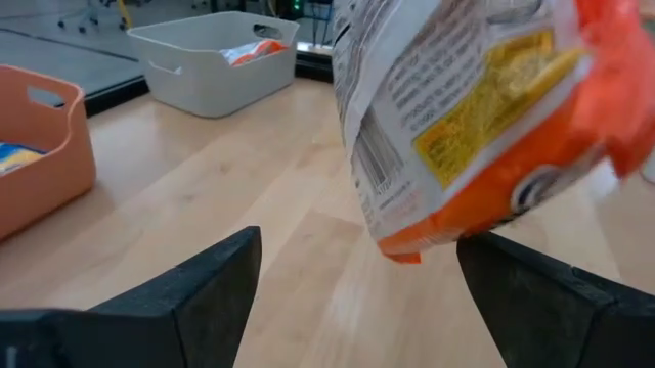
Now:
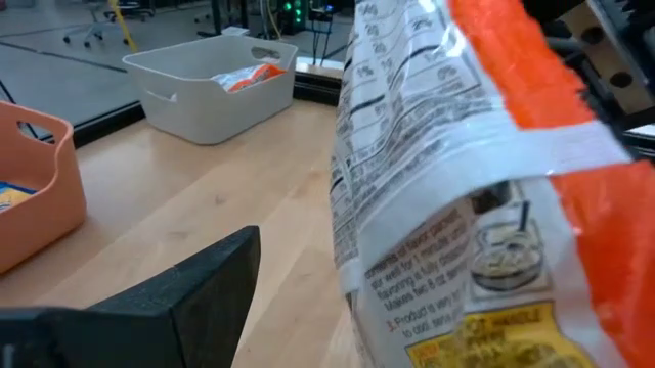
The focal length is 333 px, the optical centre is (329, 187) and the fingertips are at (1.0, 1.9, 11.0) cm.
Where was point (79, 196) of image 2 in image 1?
[90, 160]
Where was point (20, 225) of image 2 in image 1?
[34, 182]
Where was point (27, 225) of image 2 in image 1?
[40, 183]
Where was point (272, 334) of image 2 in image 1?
[280, 283]
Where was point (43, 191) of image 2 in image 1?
[55, 151]
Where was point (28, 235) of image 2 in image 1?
[41, 194]
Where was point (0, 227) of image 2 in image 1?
[10, 186]
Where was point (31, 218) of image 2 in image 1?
[44, 177]
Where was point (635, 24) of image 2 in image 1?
out of view
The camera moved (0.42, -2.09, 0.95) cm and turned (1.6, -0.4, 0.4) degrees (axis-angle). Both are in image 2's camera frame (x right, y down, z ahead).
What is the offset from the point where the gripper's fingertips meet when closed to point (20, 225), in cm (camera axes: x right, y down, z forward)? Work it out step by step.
Match in image 1: (34, 182)
Lens distortion: small
With the camera's turn undone = (34, 182) rotated by (-1.6, 0.4, -0.4) degrees = (38, 193)
Disparity in y = 193 - 225 = -32 px
Pixels from centre = 193 - 187 = 6 px
Depth = (focal length · move down - pixels from centre · move ahead) / disparity = (333 · (-2.09) - 6 · 0.95) / (-32) = (-695.97 - 5.7) / (-32) = -701.67 / (-32) = 21.9 cm
Right of the camera ≈ -20.6 cm
Down from the camera ≈ 2.6 cm
From the fingertips = (right, down, depth) - fingertips = (-20.6, 2.6, 21.9) - (1.0, 1.9, 11.0) = (-21.6, 0.7, 10.9) cm
Is that point where the fingertips would close? no
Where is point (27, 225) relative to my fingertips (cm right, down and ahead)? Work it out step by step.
Match in image 1: (40, 183)
Lens distortion: small
With the camera's turn undone = (40, 183) rotated by (-1.6, 0.4, -0.4) degrees = (44, 194)
Disparity in y = 194 - 225 = -31 px
Pixels from centre = 194 - 187 = 7 px
Depth = (focal length · move down - pixels from centre · move ahead) / disparity = (333 · (-2.09) - 7 · 0.95) / (-31) = (-695.97 - 6.65) / (-31) = -702.62 / (-31) = 22.7 cm
Right of the camera ≈ -21.0 cm
Down from the camera ≈ 2.7 cm
From the fingertips = (right, down, depth) - fingertips = (-21.0, 2.7, 22.7) - (1.0, 1.9, 11.0) = (-22.0, 0.8, 11.7) cm
Is that point where the fingertips would close? no
